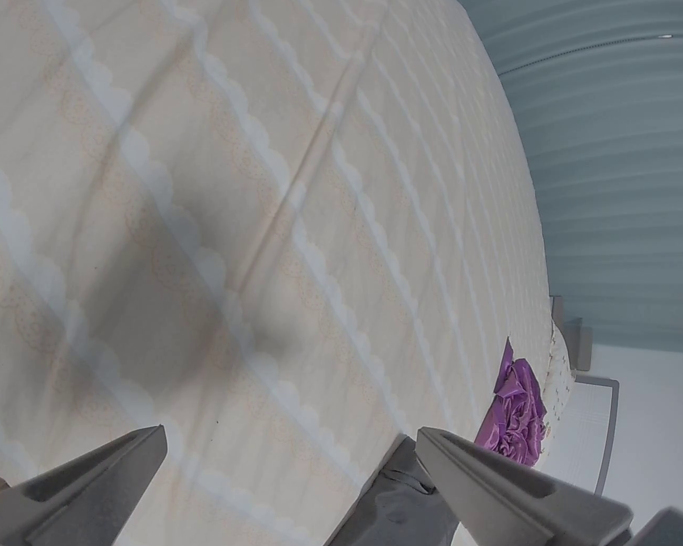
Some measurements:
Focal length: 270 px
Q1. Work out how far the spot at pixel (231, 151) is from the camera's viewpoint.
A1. About 150 millimetres from the camera.

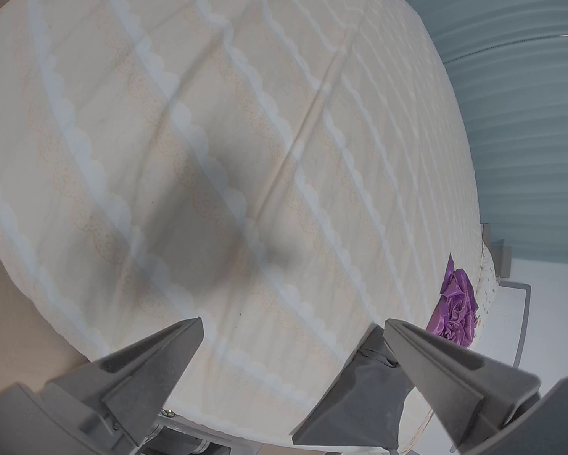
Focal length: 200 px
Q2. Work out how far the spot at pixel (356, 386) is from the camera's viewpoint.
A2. About 212 millimetres from the camera.

